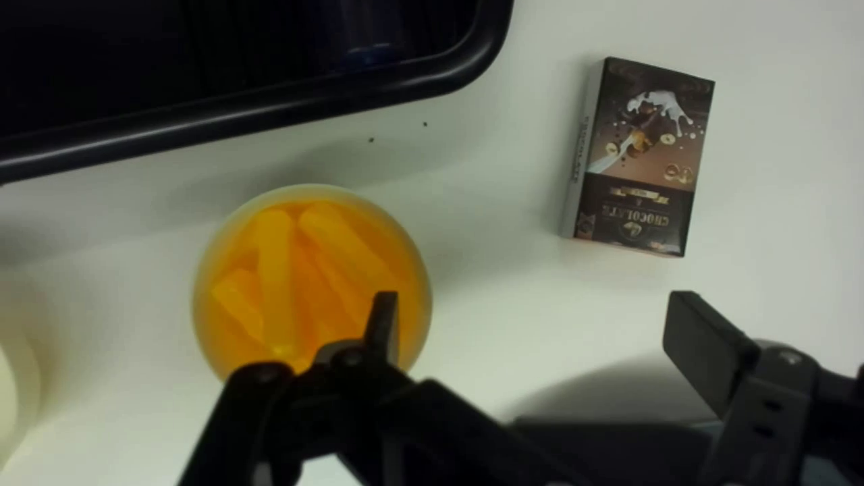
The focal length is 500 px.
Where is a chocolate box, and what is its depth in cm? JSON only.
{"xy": [641, 159], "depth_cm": 20.8}
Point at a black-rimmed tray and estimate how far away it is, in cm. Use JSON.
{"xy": [379, 87], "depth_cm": 17.8}
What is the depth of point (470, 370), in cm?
22.4
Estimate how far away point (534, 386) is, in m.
0.23
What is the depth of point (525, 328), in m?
0.23
